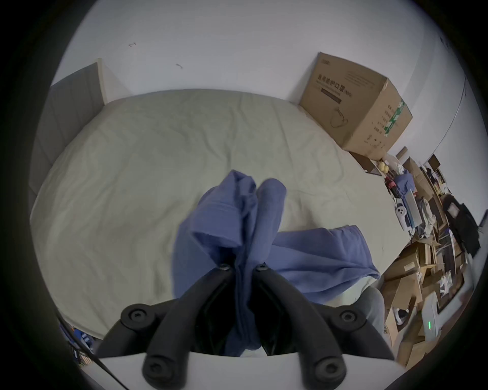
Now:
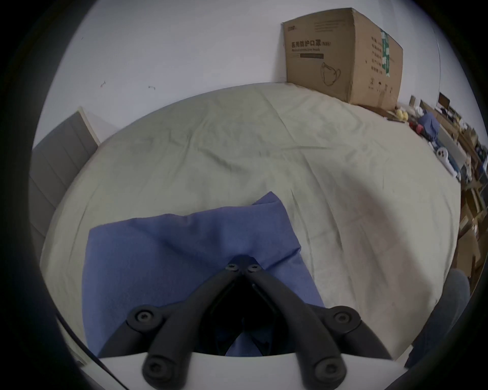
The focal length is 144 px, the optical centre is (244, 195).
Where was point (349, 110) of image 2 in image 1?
[339, 159]
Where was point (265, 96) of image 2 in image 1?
[282, 125]
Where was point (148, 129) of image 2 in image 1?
[180, 121]
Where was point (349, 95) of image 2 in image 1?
[345, 143]
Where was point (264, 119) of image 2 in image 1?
[281, 157]
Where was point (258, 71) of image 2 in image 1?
[278, 86]
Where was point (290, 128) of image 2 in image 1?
[296, 172]
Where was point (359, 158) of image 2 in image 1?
[329, 205]
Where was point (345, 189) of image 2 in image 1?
[316, 223]
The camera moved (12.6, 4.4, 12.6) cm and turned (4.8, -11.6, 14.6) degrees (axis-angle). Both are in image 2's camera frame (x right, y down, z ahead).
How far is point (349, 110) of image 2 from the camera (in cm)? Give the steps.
Same point in image 1: (339, 159)
Lens distortion: too large to triangulate
Estimated depth: about 33.2 cm
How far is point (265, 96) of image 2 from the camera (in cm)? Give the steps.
Same point in image 1: (282, 125)
Lens distortion: too large to triangulate
Estimated depth: about 43.0 cm
